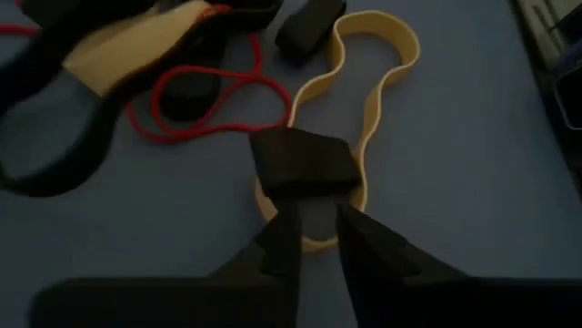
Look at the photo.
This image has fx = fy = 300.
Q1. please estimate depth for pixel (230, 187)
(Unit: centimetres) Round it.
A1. Roughly 13 cm.

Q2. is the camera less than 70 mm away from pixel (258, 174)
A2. No

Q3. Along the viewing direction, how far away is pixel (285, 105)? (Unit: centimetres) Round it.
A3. 15 cm from the camera.

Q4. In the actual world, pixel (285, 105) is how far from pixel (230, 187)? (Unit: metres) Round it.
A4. I get 0.05 m.

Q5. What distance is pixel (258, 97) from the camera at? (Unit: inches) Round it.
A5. It's 6 in away.

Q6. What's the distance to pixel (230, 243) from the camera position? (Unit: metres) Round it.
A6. That's 0.12 m.

